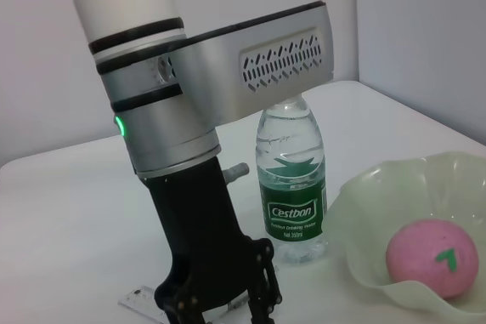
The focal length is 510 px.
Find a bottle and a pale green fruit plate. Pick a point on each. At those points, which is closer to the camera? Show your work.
Bottle: pixel (290, 157), depth ≈ 42.4 cm
Pale green fruit plate: pixel (458, 187), depth ≈ 49.0 cm
Compare the depths: 42.4 < 49.0
Closer to the camera: bottle
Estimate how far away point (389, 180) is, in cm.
49.2
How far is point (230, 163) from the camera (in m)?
0.680
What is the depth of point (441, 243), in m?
0.386
